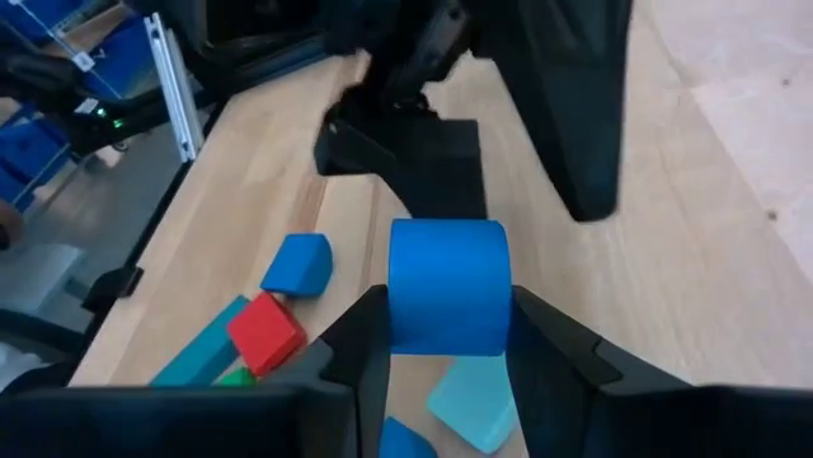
Suppose a caption reads 'the blue half-round block at pixel (x=450, y=261) appears on the right side of the red cube at pixel (x=267, y=332)'. Is the caption in error? Answer in JSON.
Answer: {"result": "no"}
If columns are counted from the image's right edge, is the blue half-round block at pixel (x=450, y=261)'s column number minus the red cube at pixel (x=267, y=332)'s negative or positive? Answer in JSON.
Answer: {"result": "negative"}
Would the red cube at pixel (x=267, y=332) need a longer hook than the blue half-round block at pixel (x=450, y=261) to pull it in to the camera? Answer in JSON.
Answer: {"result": "yes"}
